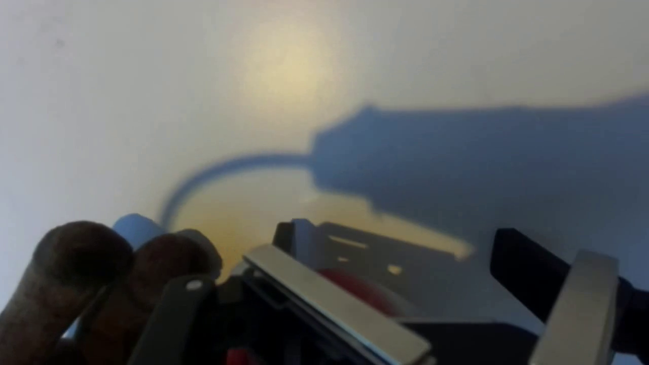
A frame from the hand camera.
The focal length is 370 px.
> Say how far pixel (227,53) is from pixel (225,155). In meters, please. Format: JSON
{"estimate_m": 0.041}
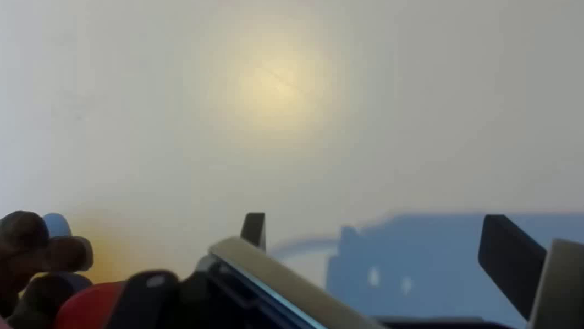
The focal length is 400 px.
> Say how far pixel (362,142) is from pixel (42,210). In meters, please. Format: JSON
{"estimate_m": 0.267}
